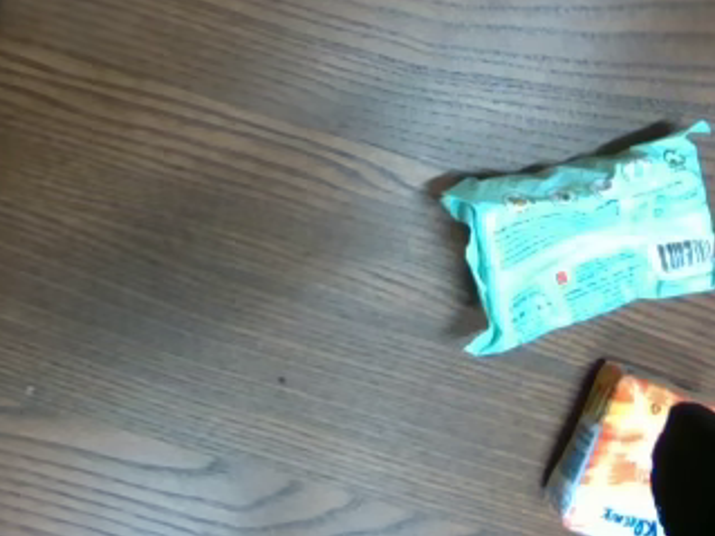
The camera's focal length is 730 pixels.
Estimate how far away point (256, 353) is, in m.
0.340
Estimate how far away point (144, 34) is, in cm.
32.4
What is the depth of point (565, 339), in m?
0.343
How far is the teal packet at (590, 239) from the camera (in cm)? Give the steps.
Actual size ≈ 10.9 cm
Opposite edges: (472, 268), (710, 210)
Size in the image = √((710 − 472)² + (268 − 210)²) = 245 px
Depth = focal length × actual size ÷ size in the image = 730 × 10.9 ÷ 245 = 32.5 cm
